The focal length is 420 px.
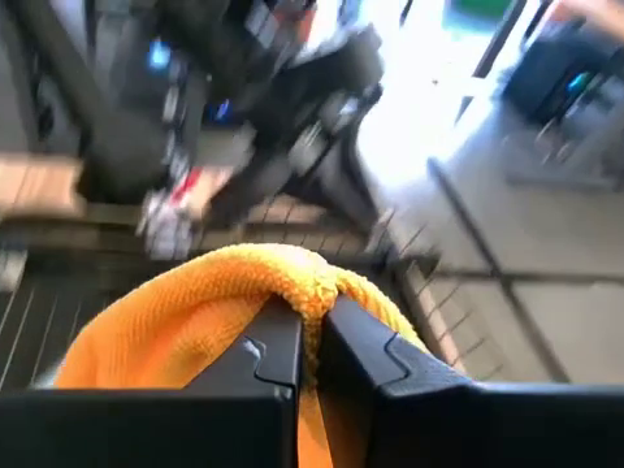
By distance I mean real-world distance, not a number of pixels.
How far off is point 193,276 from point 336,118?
208mm

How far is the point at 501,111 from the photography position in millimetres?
3228

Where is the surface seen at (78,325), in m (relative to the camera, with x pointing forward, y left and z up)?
(0.428, 0.249, -0.098)

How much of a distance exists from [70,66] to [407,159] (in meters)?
2.206

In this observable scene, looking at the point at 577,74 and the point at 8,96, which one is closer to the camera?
the point at 8,96

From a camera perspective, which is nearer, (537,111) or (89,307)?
(89,307)

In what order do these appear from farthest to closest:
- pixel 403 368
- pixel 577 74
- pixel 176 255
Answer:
pixel 577 74
pixel 176 255
pixel 403 368

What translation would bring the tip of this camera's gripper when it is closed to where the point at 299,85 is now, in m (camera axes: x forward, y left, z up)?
(0.157, 0.009, 0.112)

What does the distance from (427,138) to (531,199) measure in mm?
683

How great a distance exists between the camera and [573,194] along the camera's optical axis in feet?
8.594

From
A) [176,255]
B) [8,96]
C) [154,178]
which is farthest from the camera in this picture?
[8,96]

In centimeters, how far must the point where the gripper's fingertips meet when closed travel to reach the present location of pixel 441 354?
44.3

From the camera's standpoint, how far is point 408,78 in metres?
3.249

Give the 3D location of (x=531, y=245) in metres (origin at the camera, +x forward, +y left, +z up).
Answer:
(2.166, -1.063, -0.054)

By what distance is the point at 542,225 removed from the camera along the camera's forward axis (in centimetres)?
231.1

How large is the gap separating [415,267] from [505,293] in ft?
4.778

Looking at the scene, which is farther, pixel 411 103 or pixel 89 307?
pixel 411 103

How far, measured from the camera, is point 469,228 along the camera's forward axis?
213.9 cm

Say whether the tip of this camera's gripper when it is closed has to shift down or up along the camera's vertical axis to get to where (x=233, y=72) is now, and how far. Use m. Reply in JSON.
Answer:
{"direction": "up", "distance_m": 0.122}

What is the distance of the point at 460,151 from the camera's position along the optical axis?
266.4 cm

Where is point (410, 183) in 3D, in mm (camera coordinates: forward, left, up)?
(2279, -506, 263)

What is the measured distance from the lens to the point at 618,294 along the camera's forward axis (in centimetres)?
205.4

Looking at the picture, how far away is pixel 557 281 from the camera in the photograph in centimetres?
201.5

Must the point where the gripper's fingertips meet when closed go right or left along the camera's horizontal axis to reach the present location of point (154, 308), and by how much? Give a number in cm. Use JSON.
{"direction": "left", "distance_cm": 3.9}

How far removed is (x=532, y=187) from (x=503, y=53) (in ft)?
5.086

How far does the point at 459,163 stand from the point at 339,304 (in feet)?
8.679

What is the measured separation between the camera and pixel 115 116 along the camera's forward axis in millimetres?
424
